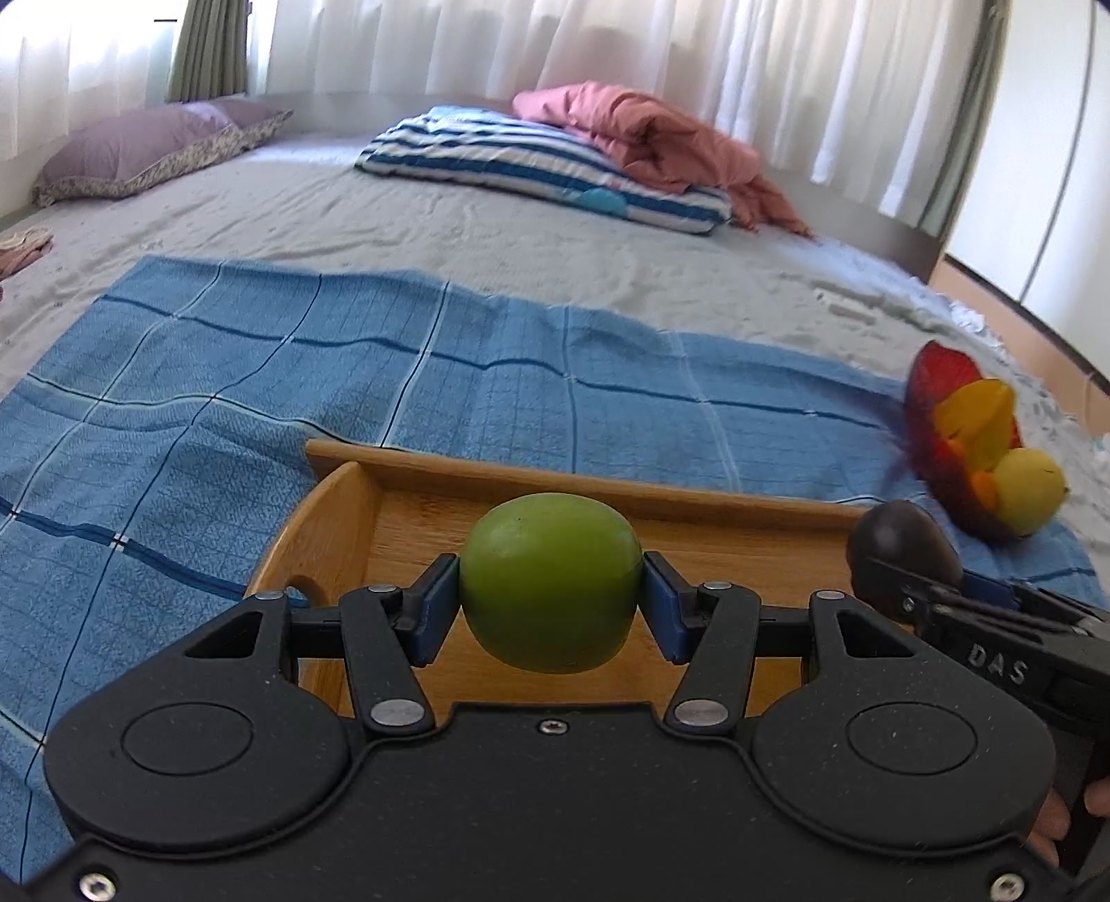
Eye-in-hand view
### Sweeping sideways from the photo's centre, which direction gets you to the blue checked cloth at (152, 467) before you hit the edge, left or right?
left

### Facing the same way as the lens, would the blue checked cloth at (152, 467) be off to your left or right?
left

